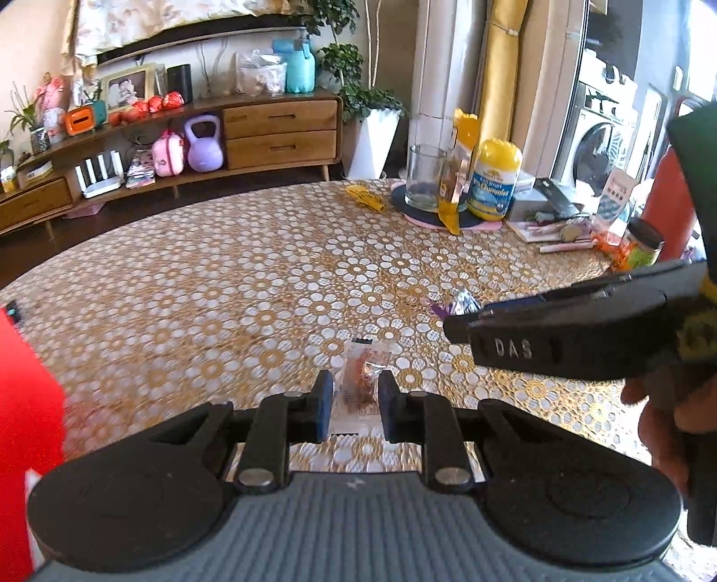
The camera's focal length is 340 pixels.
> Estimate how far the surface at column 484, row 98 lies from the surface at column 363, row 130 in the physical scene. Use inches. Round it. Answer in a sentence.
The Euclidean distance from the surface at column 363, row 130 to the surface at column 484, row 98 measures 23 inches.
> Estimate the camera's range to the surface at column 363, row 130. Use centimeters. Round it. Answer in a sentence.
The surface at column 363, row 130 has a depth from the camera of 140 centimeters.
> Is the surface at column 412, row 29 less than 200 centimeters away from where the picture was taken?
Yes
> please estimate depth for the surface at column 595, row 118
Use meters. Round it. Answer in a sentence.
The range from the camera to the surface at column 595, row 118 is 1.22 meters.
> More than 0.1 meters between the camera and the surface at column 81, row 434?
Yes
